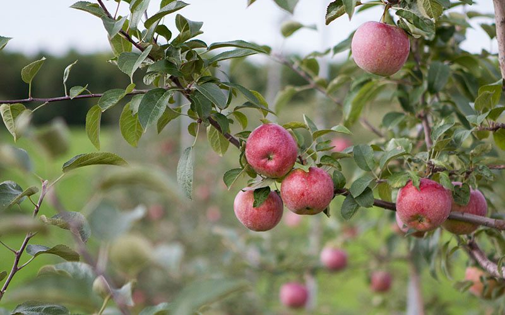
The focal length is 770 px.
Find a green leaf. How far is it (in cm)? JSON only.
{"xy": [93, 160], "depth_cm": 89.0}
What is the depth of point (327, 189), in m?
1.009
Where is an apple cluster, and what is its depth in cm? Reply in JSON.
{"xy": [294, 183], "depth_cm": 101.3}
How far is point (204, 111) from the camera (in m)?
0.979
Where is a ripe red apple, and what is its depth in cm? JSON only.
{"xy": [380, 48], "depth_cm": 104.3}
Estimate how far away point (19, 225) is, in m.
0.718
